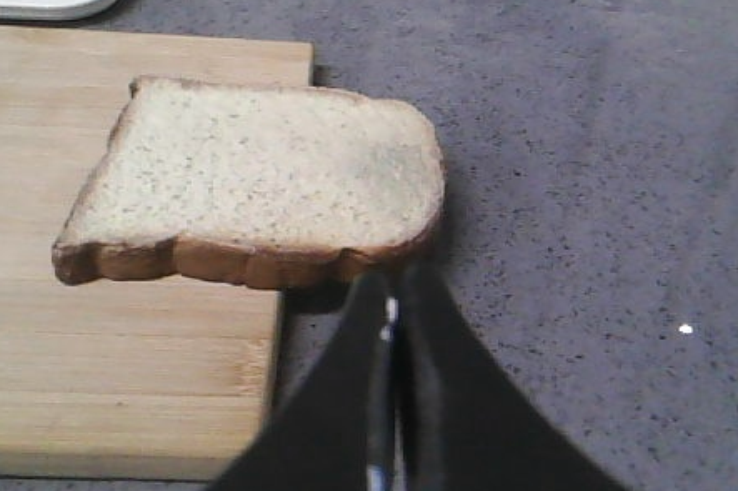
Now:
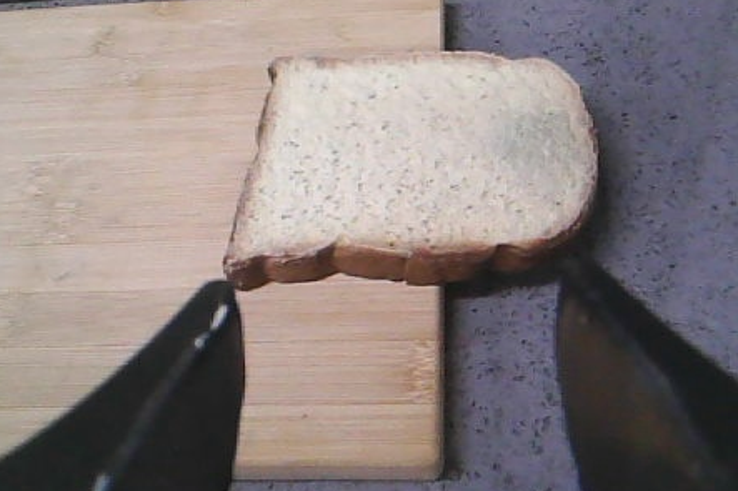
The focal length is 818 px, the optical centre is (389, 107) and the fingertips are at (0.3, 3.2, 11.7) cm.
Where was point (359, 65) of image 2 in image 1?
[224, 90]
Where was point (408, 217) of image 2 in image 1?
[256, 219]
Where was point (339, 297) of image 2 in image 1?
[173, 296]
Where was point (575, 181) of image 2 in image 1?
[422, 202]
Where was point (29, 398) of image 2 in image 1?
out of view
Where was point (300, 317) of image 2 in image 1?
[129, 312]
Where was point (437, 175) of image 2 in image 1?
[289, 186]
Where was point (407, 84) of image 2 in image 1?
[270, 109]
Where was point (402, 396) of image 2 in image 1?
[228, 390]
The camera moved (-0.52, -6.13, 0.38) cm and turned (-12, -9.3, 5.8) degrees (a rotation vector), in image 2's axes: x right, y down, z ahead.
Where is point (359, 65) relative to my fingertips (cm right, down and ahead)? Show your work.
Match in image 1: (224, 90)
Lens distortion: small
With the camera's turn undone = (224, 90) rotated by (12, 9.3, -5.8) degrees = (347, -72)
Disparity in y = -72 − 65 = -137 px
Pixels from centre = -72 − 107 = -179 px
Depth = (focal length × move down − pixels from centre × move ahead) / disparity = (818 × (-6.13) − (-179) × 0.38) / (-137) = (-5014.34 − (-68.02)) / (-137) = -4946.32 / (-137) = 36.1 cm
Right of the camera = (x − centre x) × depth / focal length = (359 − 389) × 36.1 / 818 = -1.3 cm
Down from the camera = (y − centre y) × depth / focal length = (65 − 107) × 36.1 / 818 = -1.9 cm
Offset = (right, down, depth) − fingertips = (-1.3, -1.9, 36.1) − (0.3, 3.2, 11.7) = (-1.6, -5.1, 24.4) cm
Between the fingers? no
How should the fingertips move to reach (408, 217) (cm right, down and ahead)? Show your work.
Match in image 1: (256, 219)
Lens distortion: small
With the camera's turn undone = (256, 219) rotated by (12, 9.3, -5.8) degrees = (394, 52)
Disparity in y = 52 − 217 = -165 px
Pixels from centre = 52 − 107 = -55 px
Depth = (focal length × move down − pixels from centre × move ahead) / disparity = (818 × (-6.13) − (-55) × 0.38) / (-165) = (-5014.34 − (-20.9)) / (-165) = -4993.44 / (-165) = 30.3 cm
Right of the camera = (x − centre x) × depth / focal length = (408 − 389) × 30.3 / 818 = 0.7 cm
Down from the camera = (y − centre y) × depth / focal length = (217 − 107) × 30.3 / 818 = 4.1 cm
Offset = (right, down, depth) − fingertips = (0.7, 4.1, 30.3) − (0.3, 3.2, 11.7) = (0.4, 0.9, 18.6) cm
Between the fingers? no
